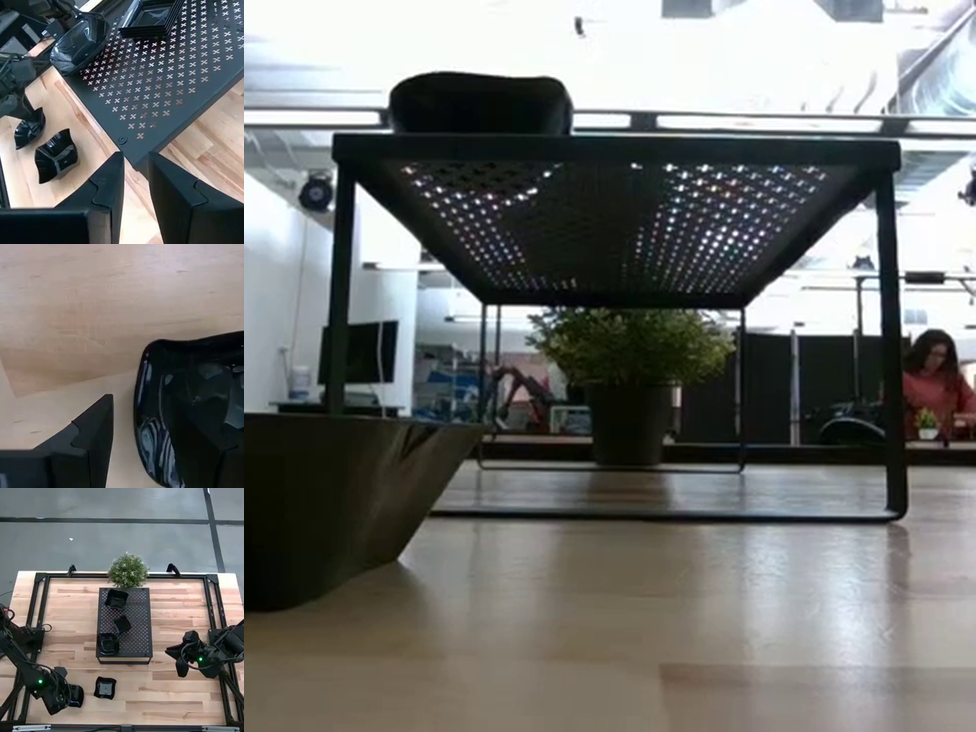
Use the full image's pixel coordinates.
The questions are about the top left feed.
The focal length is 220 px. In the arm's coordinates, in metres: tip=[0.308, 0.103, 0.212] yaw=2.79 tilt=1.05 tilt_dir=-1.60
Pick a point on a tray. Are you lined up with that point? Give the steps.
Tray: pixel (215, 61)
Where the gripper would land if it went straight down: (215, 229)
Offset right in the image ≈ 0.054 m
Offset up in the image ≈ 0.121 m
Image right, in the arm's axes = (cos(yaw), sin(yaw)) = (cos(2.79), sin(2.79)) = (-0.939, 0.344)
Image up, in the arm's axes = (-sin(yaw), cos(yaw)) = (-0.344, -0.939)
Move = offset right × image right + offset up × image up = 0.054 × (-0.939, 0.344) + 0.121 × (-0.344, -0.939) = (-0.092, -0.095) m
Target = tip + move = (0.308, 0.103) + (-0.092, -0.095) = (0.216, 0.008) m
Distance to move = √((-0.092)² + (-0.095)²) = 0.132 m
Lined up (within 0.02 m)? 0.132 ≥ 0.02, so no
